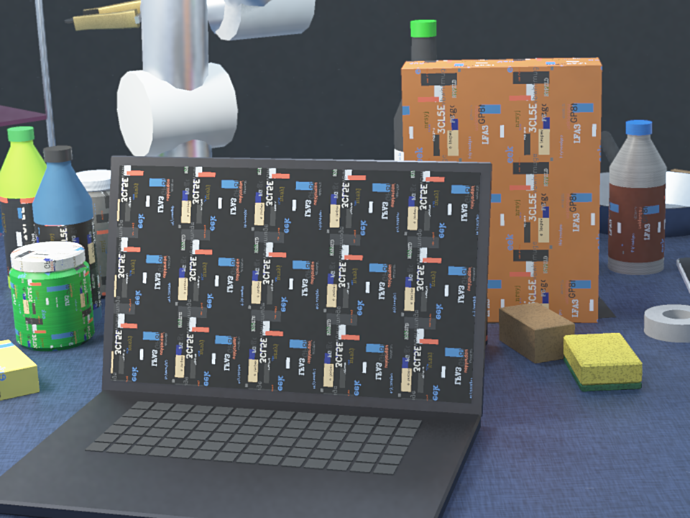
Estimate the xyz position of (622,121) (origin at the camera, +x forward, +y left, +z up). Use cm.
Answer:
(496.4, -102.6, 50.8)

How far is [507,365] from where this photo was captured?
131.6 cm

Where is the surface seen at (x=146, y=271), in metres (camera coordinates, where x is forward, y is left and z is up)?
(1.247, 0.184, -0.012)

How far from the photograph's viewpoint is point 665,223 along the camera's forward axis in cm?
174.7

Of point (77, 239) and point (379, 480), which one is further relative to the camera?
point (77, 239)

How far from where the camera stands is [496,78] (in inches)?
54.17

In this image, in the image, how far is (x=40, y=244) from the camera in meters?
1.439

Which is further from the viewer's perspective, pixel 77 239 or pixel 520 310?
pixel 77 239

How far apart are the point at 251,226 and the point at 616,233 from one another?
0.559 meters

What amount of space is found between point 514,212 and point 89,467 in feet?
1.799

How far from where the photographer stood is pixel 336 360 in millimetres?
1199

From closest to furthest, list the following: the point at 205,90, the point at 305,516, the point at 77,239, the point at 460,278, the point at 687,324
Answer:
1. the point at 305,516
2. the point at 460,278
3. the point at 687,324
4. the point at 77,239
5. the point at 205,90

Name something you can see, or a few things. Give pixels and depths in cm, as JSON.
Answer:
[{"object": "jar", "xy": [51, 296], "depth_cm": 138.5}]

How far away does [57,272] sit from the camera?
4.546ft

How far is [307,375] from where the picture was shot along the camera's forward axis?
1206mm

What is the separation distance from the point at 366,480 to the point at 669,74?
4126 millimetres

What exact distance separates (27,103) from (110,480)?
4.207 meters

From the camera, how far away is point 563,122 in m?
1.380
